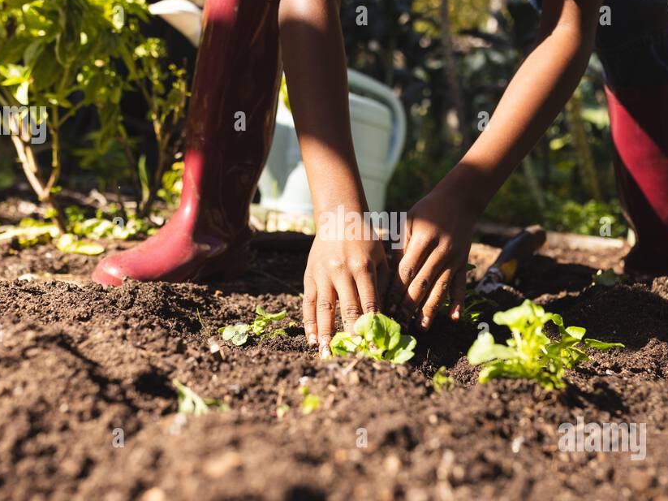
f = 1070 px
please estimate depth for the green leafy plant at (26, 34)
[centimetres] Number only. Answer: 112.6
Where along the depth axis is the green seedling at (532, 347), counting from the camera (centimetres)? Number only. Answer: 73.7
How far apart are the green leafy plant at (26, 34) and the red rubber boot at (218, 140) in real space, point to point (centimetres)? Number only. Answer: 26.4
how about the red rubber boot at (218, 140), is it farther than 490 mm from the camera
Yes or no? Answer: Yes
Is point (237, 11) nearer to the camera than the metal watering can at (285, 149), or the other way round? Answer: point (237, 11)
